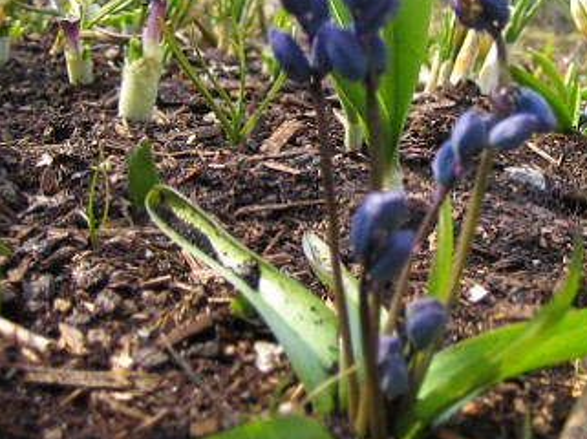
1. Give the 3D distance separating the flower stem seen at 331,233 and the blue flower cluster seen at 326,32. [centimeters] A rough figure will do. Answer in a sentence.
From the flower stem seen at 331,233 to the blue flower cluster seen at 326,32 it is 5 cm.
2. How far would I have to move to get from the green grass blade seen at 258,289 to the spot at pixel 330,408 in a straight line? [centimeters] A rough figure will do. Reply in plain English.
Straight-line distance, the green grass blade seen at 258,289 to the spot at pixel 330,408: 4 cm.
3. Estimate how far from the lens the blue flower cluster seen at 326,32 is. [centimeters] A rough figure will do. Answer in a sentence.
From the lens, the blue flower cluster seen at 326,32 is about 31 cm away.
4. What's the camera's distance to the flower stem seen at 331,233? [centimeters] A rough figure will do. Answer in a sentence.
The z-distance from the camera to the flower stem seen at 331,233 is 33 cm.
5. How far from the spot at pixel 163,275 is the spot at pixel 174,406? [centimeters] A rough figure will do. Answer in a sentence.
The estimated distance from the spot at pixel 163,275 to the spot at pixel 174,406 is 6 cm.
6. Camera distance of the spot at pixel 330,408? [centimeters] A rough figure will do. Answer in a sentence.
Relative to the camera, the spot at pixel 330,408 sits at a depth of 35 cm.
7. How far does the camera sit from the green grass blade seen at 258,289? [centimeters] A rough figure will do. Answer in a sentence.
The green grass blade seen at 258,289 is at a depth of 38 cm.
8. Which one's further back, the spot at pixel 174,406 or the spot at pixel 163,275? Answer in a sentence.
Checking the spot at pixel 174,406 against the spot at pixel 163,275, the farther from the camera turns out to be the spot at pixel 163,275.
